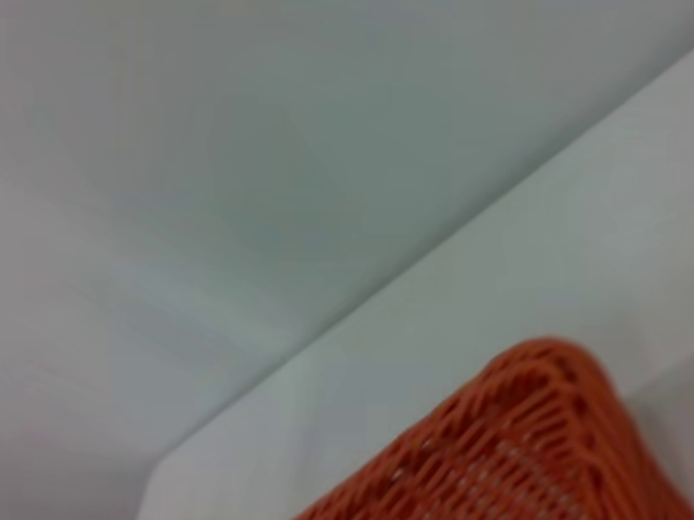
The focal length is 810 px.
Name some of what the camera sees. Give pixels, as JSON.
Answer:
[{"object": "orange basket", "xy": [528, 483]}]

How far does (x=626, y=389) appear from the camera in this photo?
334 mm

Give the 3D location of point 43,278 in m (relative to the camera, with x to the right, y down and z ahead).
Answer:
(-0.213, 0.013, 0.585)

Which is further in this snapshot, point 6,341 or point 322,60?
point 6,341

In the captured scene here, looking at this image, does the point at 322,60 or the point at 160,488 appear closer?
the point at 322,60

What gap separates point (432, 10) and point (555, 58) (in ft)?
0.223

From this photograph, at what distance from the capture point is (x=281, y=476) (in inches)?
21.44

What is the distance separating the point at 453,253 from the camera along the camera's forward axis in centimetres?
49.5

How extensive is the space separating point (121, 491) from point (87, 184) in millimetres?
417

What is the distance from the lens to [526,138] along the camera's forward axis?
1.483 ft

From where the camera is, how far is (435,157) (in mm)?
467

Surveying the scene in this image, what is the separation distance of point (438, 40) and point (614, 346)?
17.5cm

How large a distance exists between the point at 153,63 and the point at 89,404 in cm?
36.8

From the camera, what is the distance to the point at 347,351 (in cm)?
55.1

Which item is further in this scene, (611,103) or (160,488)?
(160,488)

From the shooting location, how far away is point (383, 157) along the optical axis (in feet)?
1.544

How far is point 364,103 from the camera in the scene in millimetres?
444

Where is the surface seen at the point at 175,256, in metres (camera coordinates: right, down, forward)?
(-0.116, -0.002, 0.555)
